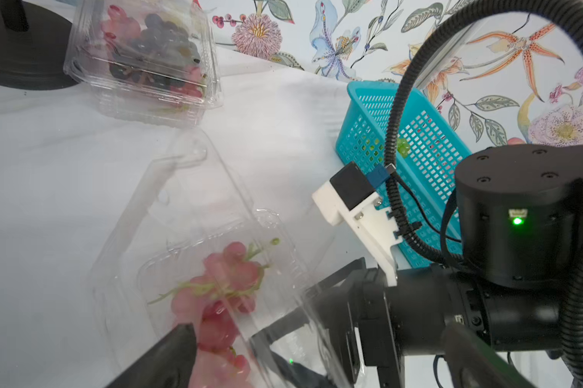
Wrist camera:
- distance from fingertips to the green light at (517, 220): 4 in
